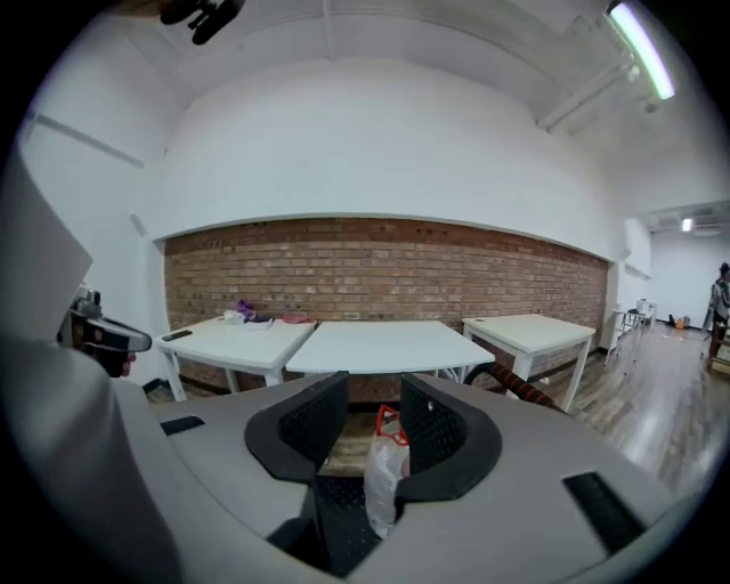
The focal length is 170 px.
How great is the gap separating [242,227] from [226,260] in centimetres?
27.5

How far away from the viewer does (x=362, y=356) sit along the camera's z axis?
63.8 centimetres

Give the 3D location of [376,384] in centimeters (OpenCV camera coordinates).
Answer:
(2.2, 68.4, 117.6)

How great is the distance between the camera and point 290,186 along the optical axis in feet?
2.911

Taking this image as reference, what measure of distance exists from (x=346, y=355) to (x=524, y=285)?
1.489 metres

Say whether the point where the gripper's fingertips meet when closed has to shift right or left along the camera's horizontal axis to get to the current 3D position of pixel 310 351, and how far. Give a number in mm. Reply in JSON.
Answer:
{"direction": "left", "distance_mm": 249}

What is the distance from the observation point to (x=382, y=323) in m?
1.098

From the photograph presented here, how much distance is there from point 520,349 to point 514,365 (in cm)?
9.4

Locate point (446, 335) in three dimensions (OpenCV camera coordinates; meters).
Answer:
(0.381, 0.232, 0.854)

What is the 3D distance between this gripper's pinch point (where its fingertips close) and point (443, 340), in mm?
785

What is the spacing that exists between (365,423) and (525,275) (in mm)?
1717

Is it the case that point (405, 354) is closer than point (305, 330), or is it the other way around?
point (405, 354)

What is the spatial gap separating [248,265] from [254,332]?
0.542 metres

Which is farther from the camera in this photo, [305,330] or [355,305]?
[355,305]

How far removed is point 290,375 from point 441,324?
44.99 inches

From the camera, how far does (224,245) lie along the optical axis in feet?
3.386

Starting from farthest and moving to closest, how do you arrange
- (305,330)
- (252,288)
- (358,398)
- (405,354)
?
(358,398)
(252,288)
(305,330)
(405,354)

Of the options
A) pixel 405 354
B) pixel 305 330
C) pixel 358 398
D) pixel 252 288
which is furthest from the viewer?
pixel 358 398

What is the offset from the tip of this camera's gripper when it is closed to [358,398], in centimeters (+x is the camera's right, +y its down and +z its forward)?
(-10.8, 75.4, 107.2)

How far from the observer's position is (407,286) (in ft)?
3.691

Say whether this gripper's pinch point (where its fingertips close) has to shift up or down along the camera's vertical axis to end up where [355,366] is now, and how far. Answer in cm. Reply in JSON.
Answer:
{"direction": "down", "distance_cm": 20.3}

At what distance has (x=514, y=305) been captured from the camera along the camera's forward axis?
118.1cm

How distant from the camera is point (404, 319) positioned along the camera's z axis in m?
1.142

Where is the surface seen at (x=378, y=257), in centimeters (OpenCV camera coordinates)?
(2.7, -22.4, 109.9)

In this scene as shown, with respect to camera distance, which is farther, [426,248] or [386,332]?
[426,248]

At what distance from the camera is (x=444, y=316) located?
1155 mm

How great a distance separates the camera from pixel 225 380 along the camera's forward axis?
1119mm
